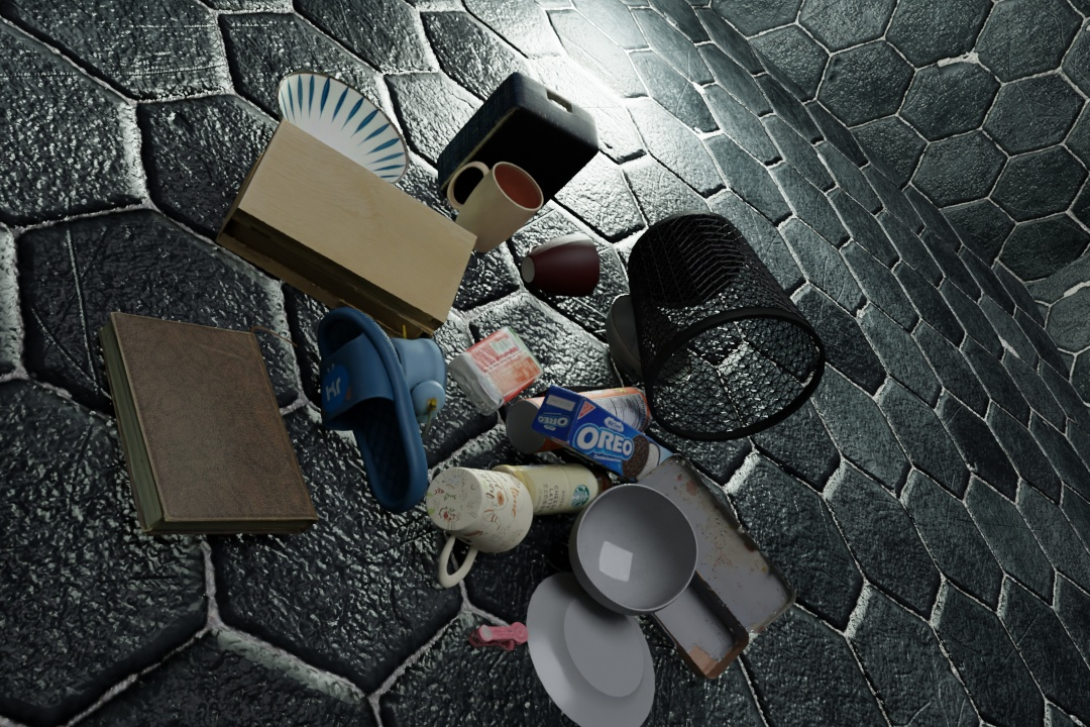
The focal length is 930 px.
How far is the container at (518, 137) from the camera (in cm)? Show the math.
Endpoints: (539, 83), (443, 195)
Physical size ≈ 19.9 cm
Size in the image = √((539 - 443)² + (195 - 83)²) = 148 px
Distance = focal length · physical size / size in the image = 930 · 19.9 / 148 = 125.0 cm
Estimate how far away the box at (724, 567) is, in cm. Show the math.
Endpoints: (638, 478), (757, 634)
Physical size ≈ 22.0 cm
Size in the image = √((757 - 638)² + (634 - 478)²) = 196 px
Distance = focal length · physical size / size in the image = 930 · 22.0 / 196 = 104.4 cm
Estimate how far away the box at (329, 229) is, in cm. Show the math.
Endpoints: (245, 178), (454, 300)
Physical size ≈ 26.1 cm
Size in the image = √((454 - 245)² + (300 - 178)²) = 242 px
Distance = focal length · physical size / size in the image = 930 · 26.1 / 242 = 100.3 cm
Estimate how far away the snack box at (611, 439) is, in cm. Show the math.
Endpoints: (547, 389), (672, 457)
Physical size ≈ 16.3 cm
Size in the image = √((672 - 547)² + (457 - 389)²) = 142 px
Distance = focal length · physical size / size in the image = 930 · 16.3 / 142 = 106.8 cm
